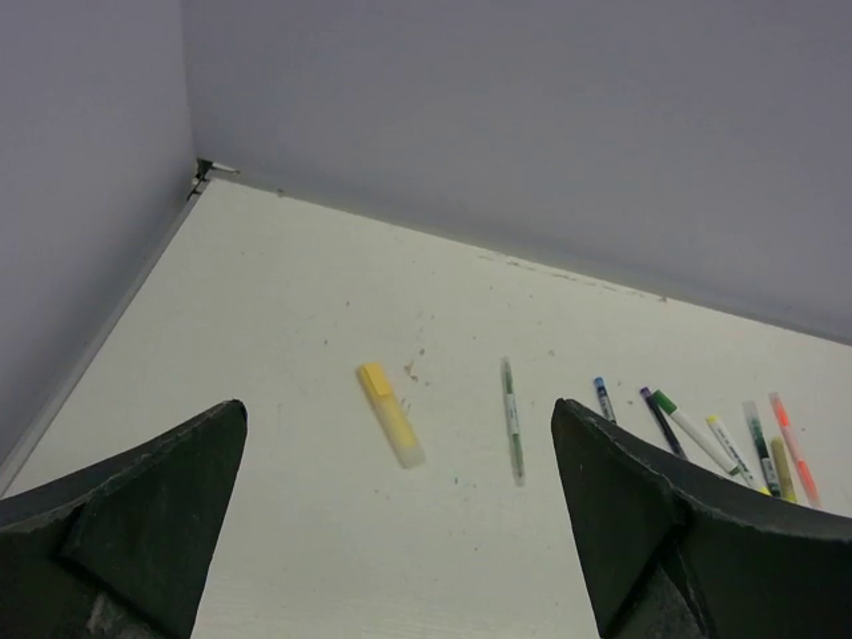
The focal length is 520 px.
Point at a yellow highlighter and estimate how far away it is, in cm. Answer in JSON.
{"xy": [377, 386], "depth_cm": 52.3}
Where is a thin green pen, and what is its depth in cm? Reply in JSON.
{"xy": [507, 369], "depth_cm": 59.6}
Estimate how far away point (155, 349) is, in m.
0.50
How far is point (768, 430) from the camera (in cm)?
63.7
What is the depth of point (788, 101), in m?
0.58
